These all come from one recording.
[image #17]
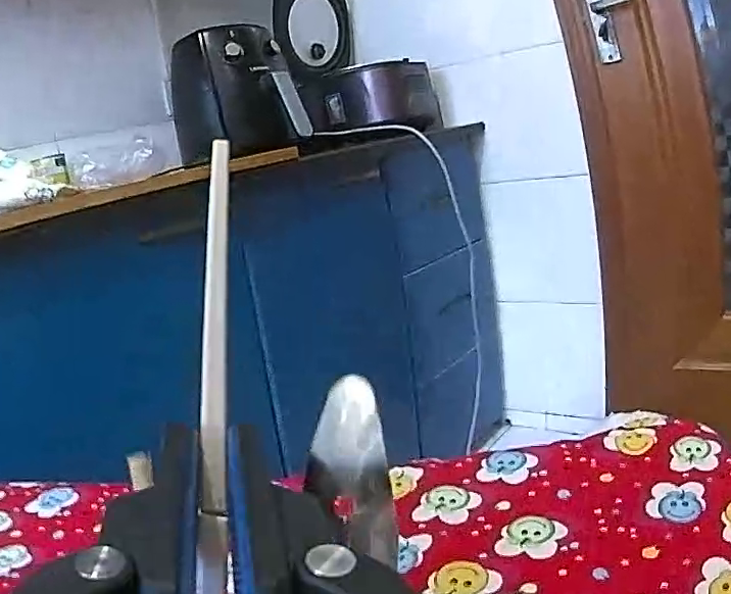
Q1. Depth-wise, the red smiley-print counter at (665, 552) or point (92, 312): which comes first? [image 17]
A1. Closer: the red smiley-print counter at (665, 552)

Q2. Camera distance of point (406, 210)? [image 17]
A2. Approximately 125.8 cm.

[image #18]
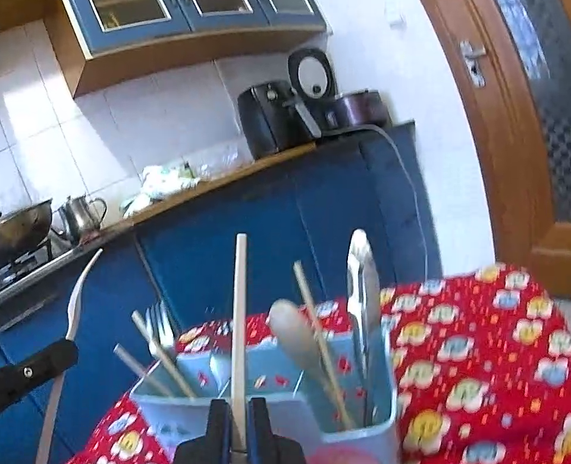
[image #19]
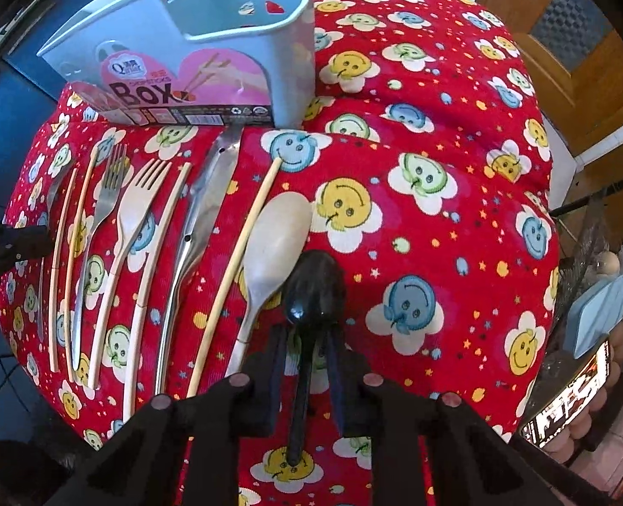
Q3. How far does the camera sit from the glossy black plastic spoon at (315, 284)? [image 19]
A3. Close to 11.5 cm.

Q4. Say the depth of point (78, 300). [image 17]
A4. I'd estimate 71.5 cm.

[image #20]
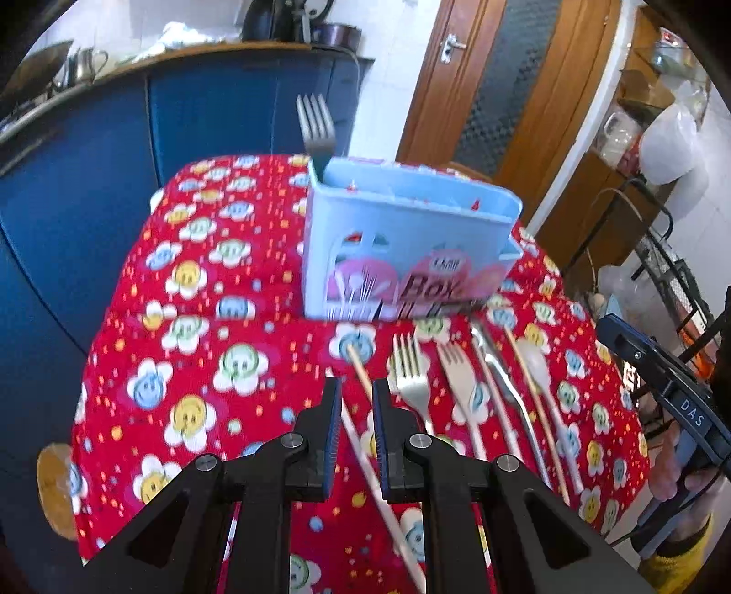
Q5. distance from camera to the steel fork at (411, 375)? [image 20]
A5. Its depth is about 20.5 cm.

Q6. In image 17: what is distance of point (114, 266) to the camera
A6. Somewhere near 75.4 cm.

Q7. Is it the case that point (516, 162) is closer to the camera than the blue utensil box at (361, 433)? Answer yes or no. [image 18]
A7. no

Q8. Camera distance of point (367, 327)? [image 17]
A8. The depth is 117.2 cm.

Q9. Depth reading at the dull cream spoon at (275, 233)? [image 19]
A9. The camera is 12.4 cm from the dull cream spoon at (275, 233).

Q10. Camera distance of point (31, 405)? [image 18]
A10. Maybe 57.1 cm.

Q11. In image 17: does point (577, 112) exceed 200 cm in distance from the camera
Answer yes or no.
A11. no

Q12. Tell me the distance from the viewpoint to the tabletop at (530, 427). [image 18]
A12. 21.1 cm, roughly.

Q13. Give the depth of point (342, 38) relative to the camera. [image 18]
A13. Around 153.3 cm.

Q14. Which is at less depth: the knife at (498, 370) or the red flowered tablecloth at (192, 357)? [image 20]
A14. The closer one is the red flowered tablecloth.

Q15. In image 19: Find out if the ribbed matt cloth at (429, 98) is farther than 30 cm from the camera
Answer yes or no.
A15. no

